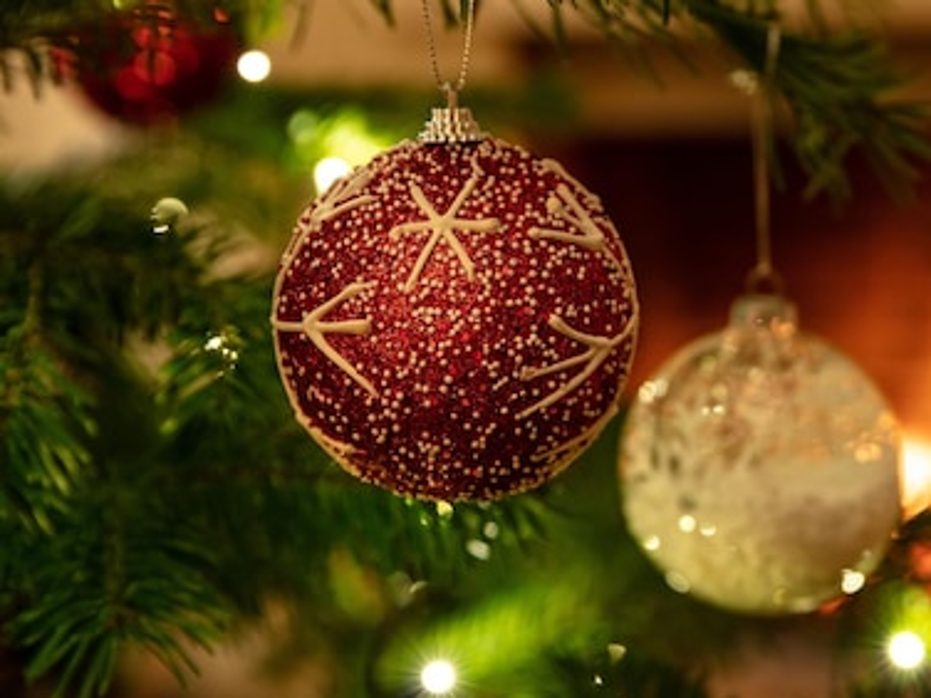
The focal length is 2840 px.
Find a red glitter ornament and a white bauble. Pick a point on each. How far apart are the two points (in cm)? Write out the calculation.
Red glitter ornament: at (456, 318), depth: about 66.5 cm
White bauble: at (761, 466), depth: about 80.1 cm
Gap across the image: about 8.0 cm
Depth gap = 80.1 - 66.5 = 13.6 cm
Straight-line distance = sqrt(gap across the image^2 + depth gap^2) = sqrt(8.0^2 + 13.6^2) = 15.8 cm
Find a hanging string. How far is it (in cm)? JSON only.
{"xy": [763, 167], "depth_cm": 84.1}
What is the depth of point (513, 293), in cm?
66.8
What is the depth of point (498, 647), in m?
0.84
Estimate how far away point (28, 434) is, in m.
0.72
